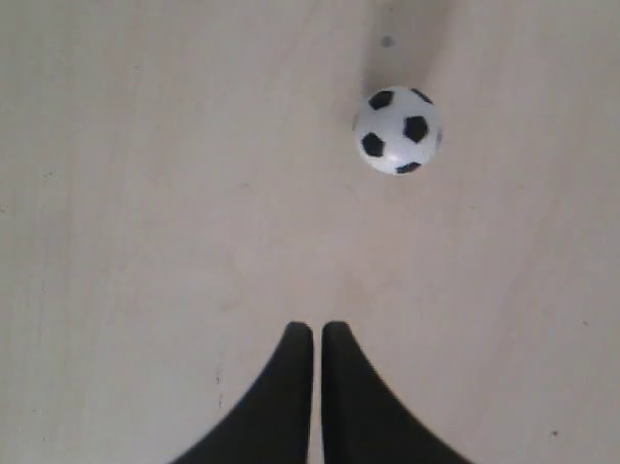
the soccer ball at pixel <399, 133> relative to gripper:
right 29 mm; up 38 mm; forward 84 mm
